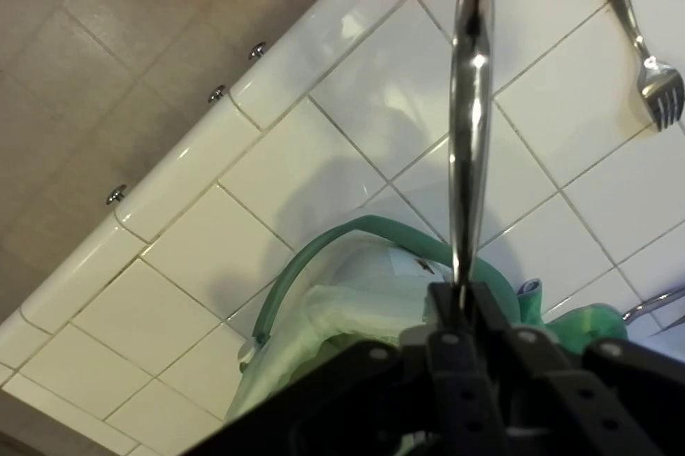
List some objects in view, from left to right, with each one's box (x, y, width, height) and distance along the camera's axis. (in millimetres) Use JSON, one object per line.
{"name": "green plastic packaging", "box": [252, 215, 375, 139], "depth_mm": 550}
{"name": "silver fork", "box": [611, 0, 74, 131], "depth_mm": 421}

